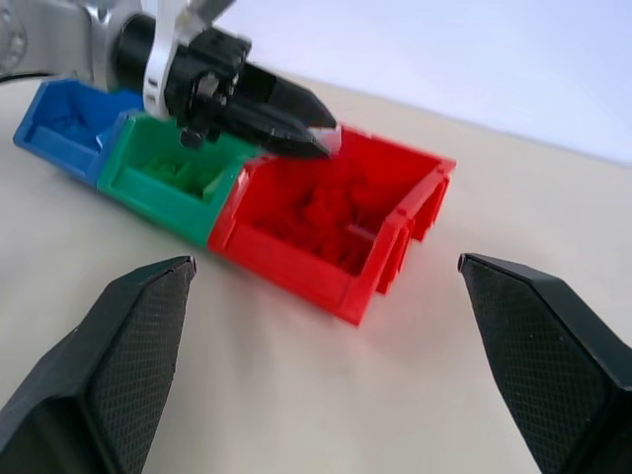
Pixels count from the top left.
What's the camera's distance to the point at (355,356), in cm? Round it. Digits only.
24
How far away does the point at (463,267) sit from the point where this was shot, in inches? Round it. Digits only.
4
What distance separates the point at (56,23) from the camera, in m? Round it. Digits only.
0.22
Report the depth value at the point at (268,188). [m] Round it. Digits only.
0.29
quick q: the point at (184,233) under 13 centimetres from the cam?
No.
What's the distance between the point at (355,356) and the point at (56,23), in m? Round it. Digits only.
0.26
